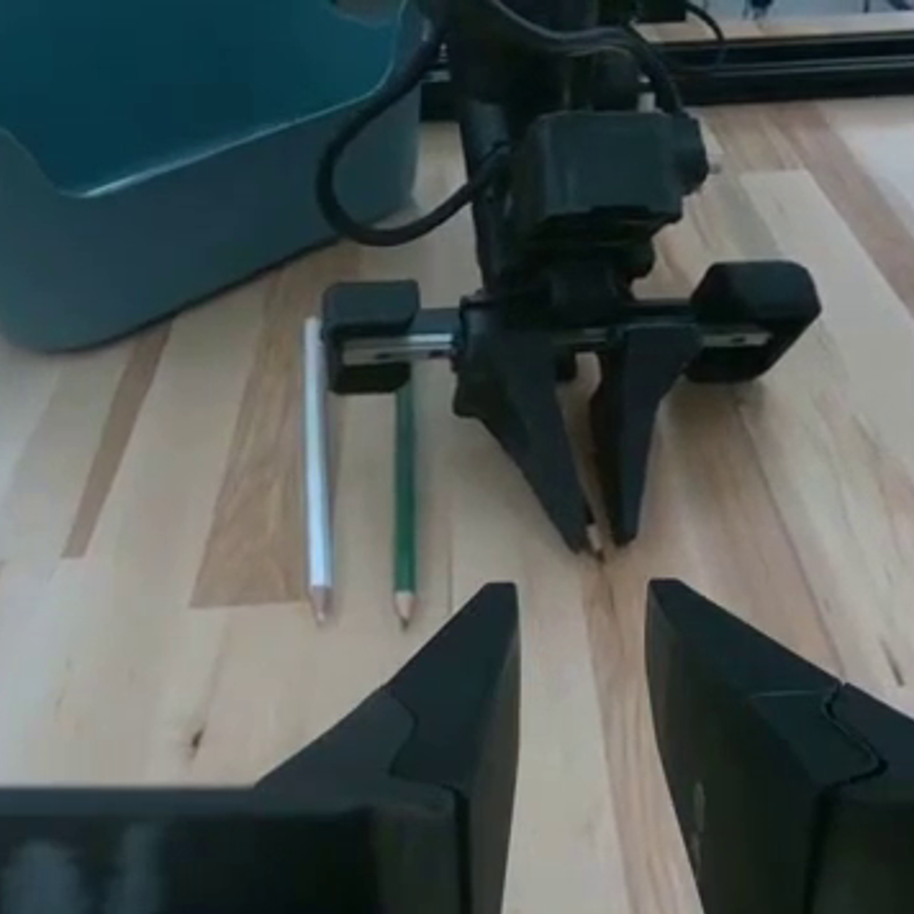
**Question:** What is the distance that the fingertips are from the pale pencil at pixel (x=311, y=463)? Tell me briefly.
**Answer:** Around 23.8 centimeters to the pale pencil at pixel (x=311, y=463).

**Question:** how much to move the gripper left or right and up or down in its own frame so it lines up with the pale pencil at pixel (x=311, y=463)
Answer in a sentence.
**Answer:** Aligning the claw with the pale pencil at pixel (x=311, y=463) in the gripper frame takes 8.7 centimeters to the left and 5.9 centimeters down.

